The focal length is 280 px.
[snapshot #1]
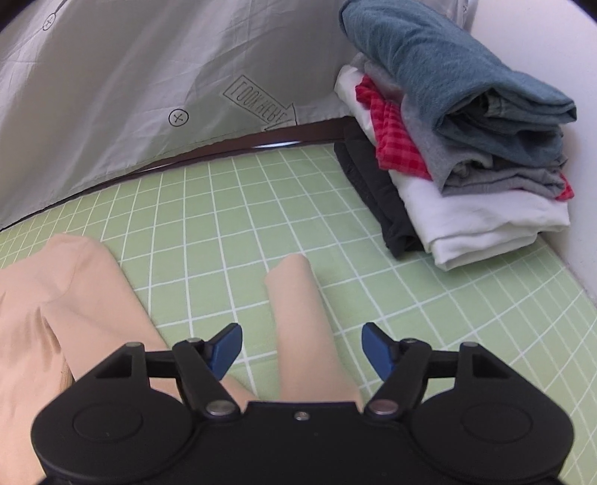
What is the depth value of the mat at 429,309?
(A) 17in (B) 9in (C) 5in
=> (B)
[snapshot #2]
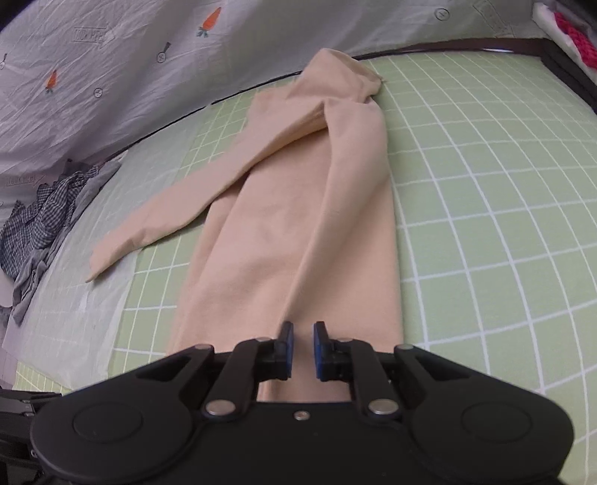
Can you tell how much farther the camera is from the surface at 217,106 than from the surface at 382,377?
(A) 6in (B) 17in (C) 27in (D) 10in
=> (B)
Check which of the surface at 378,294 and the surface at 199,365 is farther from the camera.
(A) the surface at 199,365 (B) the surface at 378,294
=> (B)
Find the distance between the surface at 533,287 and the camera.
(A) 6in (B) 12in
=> (A)
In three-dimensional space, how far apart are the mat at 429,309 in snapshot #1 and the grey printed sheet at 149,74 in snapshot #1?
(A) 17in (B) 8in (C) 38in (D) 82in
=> (A)
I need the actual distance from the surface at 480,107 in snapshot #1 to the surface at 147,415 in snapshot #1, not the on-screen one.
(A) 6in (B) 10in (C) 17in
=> (B)
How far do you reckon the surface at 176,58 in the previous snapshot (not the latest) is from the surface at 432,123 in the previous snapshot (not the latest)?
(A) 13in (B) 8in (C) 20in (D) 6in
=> (A)
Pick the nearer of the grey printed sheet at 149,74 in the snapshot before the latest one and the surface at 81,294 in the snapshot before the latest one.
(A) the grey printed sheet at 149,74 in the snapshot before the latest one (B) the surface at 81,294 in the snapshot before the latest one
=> (B)
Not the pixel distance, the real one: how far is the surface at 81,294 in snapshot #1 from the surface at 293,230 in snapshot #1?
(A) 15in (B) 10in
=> (B)
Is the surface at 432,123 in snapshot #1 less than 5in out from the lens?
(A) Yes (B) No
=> (B)
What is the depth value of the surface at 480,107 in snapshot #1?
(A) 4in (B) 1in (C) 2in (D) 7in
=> (D)
